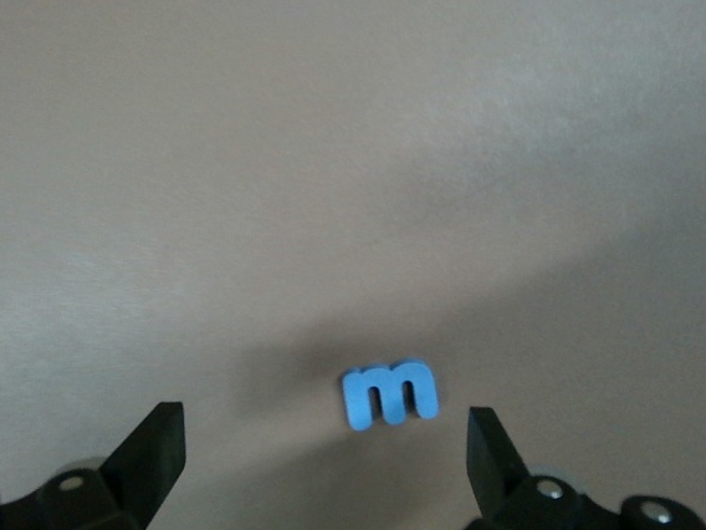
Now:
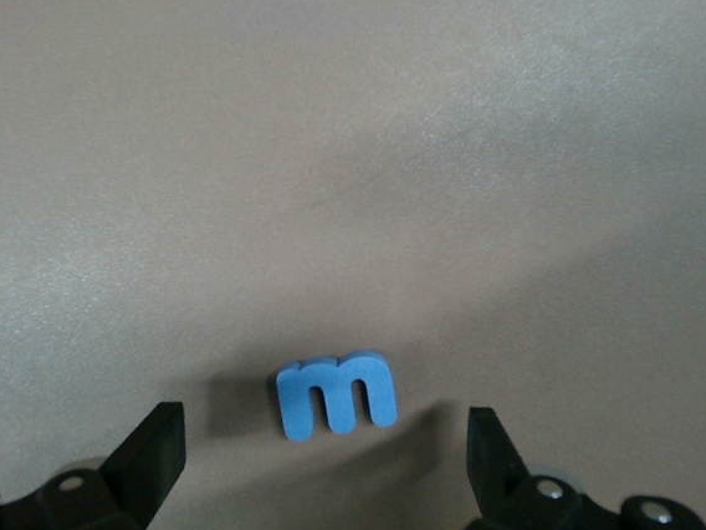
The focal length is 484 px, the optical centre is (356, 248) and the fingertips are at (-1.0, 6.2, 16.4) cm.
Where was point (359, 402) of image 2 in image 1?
[408, 399]
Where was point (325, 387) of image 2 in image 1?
[381, 387]
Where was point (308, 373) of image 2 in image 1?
[367, 376]
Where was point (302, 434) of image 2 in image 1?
[363, 425]
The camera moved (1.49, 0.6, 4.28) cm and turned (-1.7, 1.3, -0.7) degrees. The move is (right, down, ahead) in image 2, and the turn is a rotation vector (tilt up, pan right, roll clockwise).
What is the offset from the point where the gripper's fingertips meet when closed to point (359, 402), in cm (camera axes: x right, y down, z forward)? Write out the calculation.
Match in image 1: (408, 399)
Lens distortion: small
Without the rotation = (408, 399) rotated by (1.7, -1.3, 0.7) degrees = (395, 384)
Shift in x = 395 − 359 = 36 px
Pixels from centre = 395 − 356 = 39 px
Depth = (focal length × move right − pixels from centre × move ahead) ÷ shift = (484 × 1.49 − 39 × 4.28) ÷ 36 = (721.16 − 166.92) ÷ 36 = 554.24 ÷ 36 = 15.4 cm
Right of the camera = (x − centre x) × depth ÷ focal length = (359 − 356) × 15.4 ÷ 484 = 0.1 cm
Down from the camera = (y − centre y) × depth ÷ focal length = (402 − 248) × 15.4 ÷ 484 = 4.9 cm
From the fingertips = (right, down, depth) − fingertips = (0.1, 4.9, 15.4) − (-1.0, 6.2, 16.4) = (1.1, -1.3, -1.0) cm
Between the fingers? maybe
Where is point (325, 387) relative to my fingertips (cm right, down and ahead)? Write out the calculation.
Match in image 1: (381, 387)
Lens distortion: small
Without the rotation = (381, 387) rotated by (1.7, -1.3, 0.7) degrees = (368, 372)
Shift in x = 368 − 325 = 43 px
Pixels from centre = 368 − 356 = 12 px
Depth = (focal length × move right − pixels from centre × move ahead) ÷ shift = (484 × 1.49 − 12 × 4.28) ÷ 43 = (721.16 − 51.36) ÷ 43 = 669.8 ÷ 43 = 15.6 cm
Right of the camera = (x − centre x) × depth ÷ focal length = (325 − 356) × 15.6 ÷ 484 = -1.0 cm
Down from the camera = (y − centre y) × depth ÷ focal length = (387 − 248) × 15.6 ÷ 484 = 4.5 cm
From the fingertips = (right, down, depth) − fingertips = (-1.0, 4.5, 15.6) − (-1.0, 6.2, 16.4) = (0.0, -1.7, -0.8) cm
Between the fingers? maybe
